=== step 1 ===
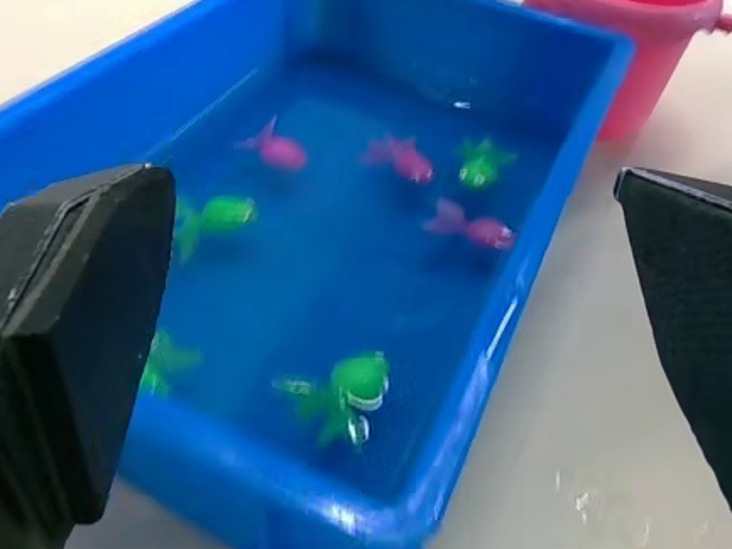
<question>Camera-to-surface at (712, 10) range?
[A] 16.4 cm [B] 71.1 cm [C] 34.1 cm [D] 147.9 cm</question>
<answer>C</answer>
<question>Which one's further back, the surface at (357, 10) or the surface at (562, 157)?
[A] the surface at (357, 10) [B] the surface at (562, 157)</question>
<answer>A</answer>
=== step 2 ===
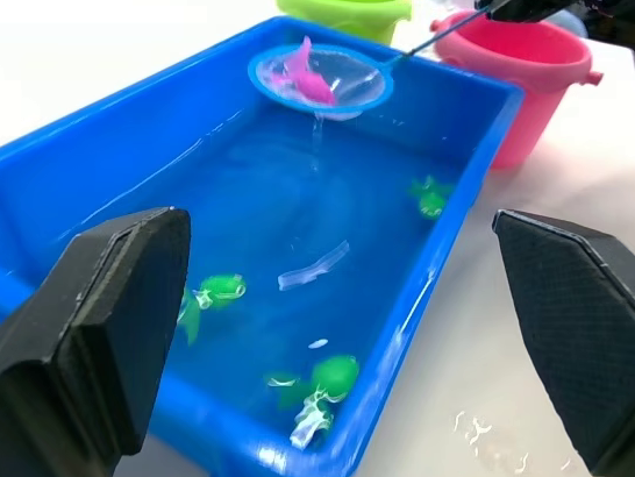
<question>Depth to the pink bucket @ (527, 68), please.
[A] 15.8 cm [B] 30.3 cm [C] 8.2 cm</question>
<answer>B</answer>
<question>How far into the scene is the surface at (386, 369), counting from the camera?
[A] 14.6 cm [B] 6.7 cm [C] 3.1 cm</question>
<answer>A</answer>
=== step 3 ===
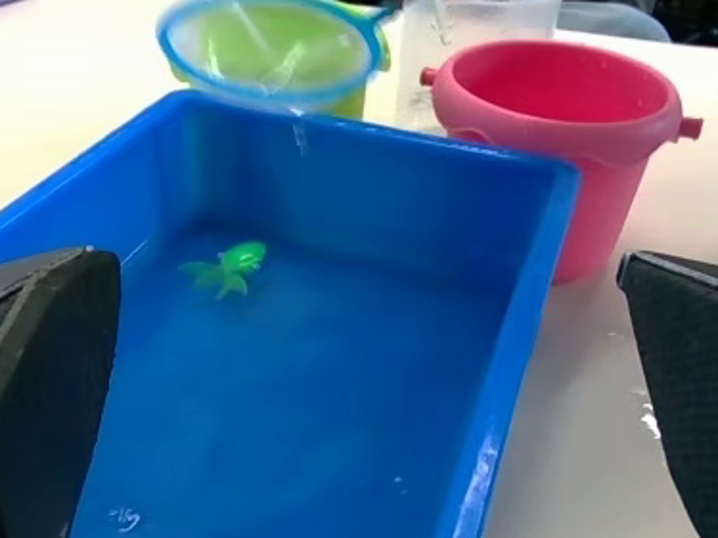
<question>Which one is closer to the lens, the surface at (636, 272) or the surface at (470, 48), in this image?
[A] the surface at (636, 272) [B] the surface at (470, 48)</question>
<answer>A</answer>
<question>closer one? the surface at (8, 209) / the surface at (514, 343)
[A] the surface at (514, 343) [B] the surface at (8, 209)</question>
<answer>A</answer>
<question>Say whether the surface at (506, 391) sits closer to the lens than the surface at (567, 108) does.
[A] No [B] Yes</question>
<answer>B</answer>
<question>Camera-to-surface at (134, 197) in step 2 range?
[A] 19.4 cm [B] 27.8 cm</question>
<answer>B</answer>
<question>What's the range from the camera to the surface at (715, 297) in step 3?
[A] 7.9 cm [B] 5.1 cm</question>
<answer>A</answer>
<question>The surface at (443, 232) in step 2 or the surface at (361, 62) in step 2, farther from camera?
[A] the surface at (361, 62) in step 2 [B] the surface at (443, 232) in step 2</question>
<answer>A</answer>
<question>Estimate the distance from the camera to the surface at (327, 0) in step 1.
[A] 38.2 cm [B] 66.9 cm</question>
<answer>A</answer>
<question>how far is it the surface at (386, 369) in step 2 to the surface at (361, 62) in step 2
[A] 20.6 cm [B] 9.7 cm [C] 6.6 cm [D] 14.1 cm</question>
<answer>A</answer>
